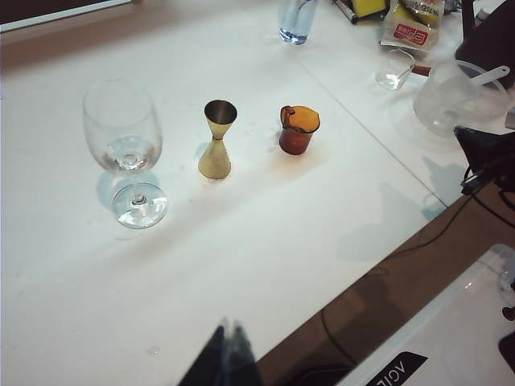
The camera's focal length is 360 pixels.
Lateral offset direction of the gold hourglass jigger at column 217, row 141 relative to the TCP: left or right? left
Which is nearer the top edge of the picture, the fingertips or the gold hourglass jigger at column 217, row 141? the gold hourglass jigger at column 217, row 141
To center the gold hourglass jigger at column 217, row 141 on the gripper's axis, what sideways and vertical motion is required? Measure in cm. 6.2 left; 10.7 down
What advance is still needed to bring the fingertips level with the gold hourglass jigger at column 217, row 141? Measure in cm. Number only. 42.9
